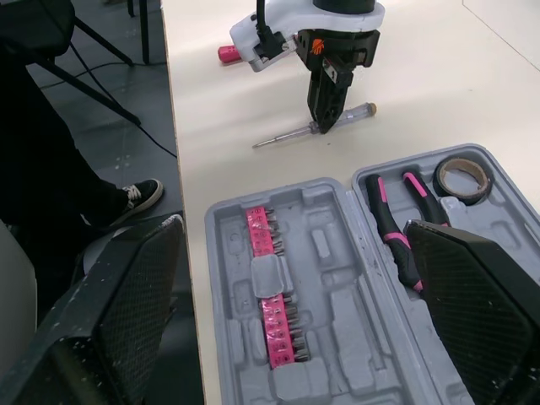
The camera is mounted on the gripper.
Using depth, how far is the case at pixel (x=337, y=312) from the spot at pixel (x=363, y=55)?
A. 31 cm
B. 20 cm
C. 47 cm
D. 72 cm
B
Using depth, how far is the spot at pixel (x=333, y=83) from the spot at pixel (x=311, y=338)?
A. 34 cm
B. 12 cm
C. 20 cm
C
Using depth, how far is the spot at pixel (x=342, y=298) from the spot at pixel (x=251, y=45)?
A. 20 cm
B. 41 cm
A
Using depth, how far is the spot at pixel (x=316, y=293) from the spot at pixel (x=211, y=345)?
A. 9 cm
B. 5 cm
A
